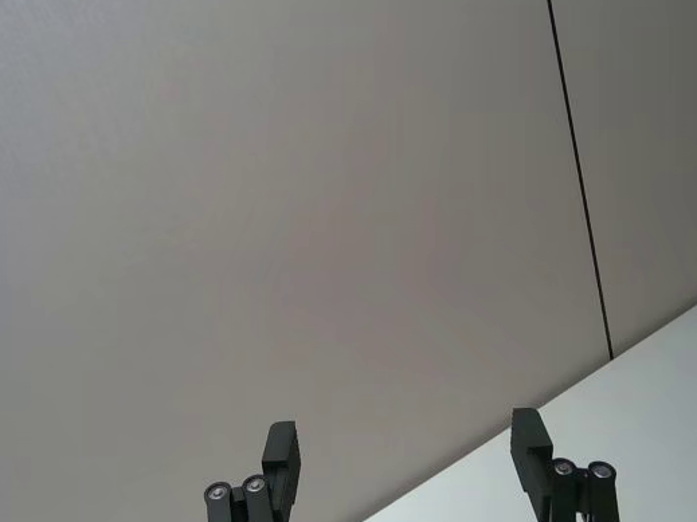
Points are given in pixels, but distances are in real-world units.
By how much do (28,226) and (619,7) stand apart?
0.492 m

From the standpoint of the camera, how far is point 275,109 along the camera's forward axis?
34.6 centimetres

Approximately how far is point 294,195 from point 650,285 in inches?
14.99

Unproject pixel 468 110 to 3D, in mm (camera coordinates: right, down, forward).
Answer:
(93, -117, 404)

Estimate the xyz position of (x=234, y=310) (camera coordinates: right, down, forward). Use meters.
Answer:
(-0.075, 0.033, 0.353)

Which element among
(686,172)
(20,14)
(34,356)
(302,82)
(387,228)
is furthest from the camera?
(686,172)

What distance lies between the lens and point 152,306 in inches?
13.09

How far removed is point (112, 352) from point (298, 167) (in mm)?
164

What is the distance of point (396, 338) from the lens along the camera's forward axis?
1.327 feet

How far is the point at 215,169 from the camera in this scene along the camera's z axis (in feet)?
1.103

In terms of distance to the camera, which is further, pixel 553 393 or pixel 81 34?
pixel 553 393

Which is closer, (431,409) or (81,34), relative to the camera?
(81,34)

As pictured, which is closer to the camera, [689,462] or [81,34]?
[81,34]

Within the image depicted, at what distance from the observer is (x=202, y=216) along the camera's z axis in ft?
1.104

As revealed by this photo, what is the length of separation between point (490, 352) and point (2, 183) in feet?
1.189

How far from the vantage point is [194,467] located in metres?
0.356

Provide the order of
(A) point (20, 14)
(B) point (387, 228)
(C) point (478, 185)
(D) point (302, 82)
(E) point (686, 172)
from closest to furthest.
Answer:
(A) point (20, 14) → (D) point (302, 82) → (B) point (387, 228) → (C) point (478, 185) → (E) point (686, 172)

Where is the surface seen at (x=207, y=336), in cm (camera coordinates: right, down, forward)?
(-9.1, 4.9, 34.8)

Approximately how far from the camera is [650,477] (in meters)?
0.353

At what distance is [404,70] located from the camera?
37.9 centimetres

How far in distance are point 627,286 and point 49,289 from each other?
483 millimetres

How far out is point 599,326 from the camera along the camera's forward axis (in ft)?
1.614

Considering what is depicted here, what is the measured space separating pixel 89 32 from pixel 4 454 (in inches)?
9.63
